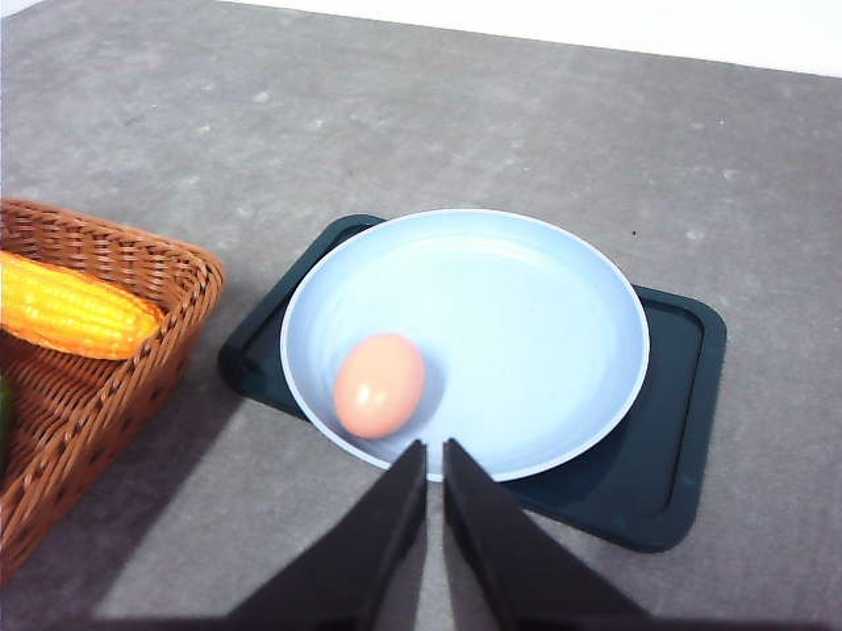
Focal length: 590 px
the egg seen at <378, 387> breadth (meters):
0.043
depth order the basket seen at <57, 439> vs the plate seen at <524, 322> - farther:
plate
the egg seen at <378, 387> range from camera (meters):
0.286
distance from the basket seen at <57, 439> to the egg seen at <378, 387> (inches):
5.4
